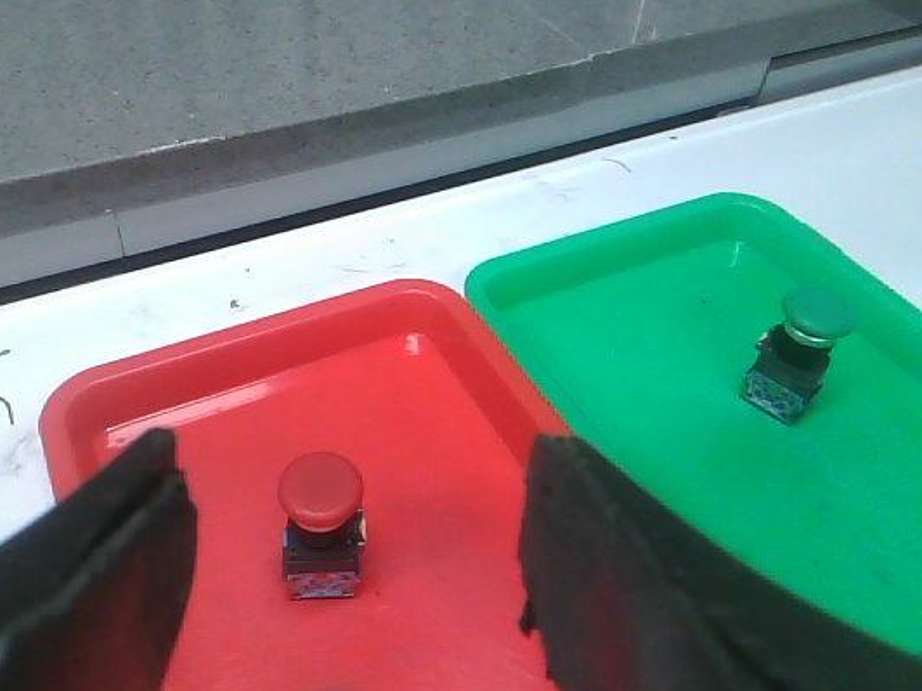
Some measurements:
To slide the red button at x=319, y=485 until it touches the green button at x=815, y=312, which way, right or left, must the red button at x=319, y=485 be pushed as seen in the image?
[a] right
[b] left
a
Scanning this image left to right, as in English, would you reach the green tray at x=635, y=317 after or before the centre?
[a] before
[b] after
b
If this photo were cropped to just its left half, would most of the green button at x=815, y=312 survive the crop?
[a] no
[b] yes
a
